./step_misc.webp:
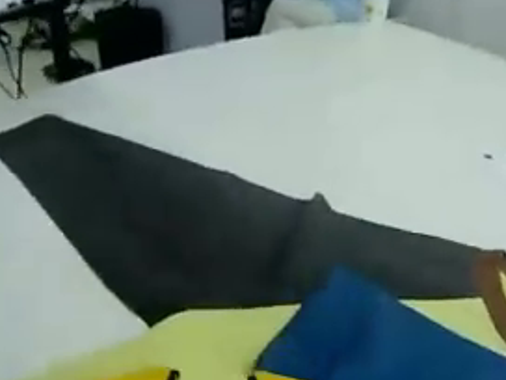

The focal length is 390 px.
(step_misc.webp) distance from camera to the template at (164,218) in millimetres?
263
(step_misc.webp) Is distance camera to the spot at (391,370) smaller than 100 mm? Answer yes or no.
No.
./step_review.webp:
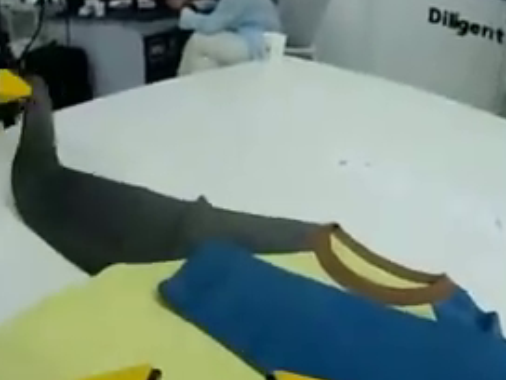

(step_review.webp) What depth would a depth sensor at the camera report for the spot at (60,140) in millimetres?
537
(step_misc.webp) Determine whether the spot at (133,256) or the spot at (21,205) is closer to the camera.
spot at (133,256)
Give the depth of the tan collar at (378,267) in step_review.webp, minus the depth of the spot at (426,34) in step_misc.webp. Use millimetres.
-528
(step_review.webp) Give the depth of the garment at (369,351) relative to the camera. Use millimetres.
259
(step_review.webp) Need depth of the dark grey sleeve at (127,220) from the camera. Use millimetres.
376
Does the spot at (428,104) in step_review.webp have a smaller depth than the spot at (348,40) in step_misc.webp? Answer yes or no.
No.
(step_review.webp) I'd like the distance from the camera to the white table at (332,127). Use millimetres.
651
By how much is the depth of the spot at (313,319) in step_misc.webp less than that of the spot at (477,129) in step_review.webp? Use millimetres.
545
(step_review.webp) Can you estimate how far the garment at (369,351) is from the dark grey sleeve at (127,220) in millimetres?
254
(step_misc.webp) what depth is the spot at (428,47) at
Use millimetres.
749
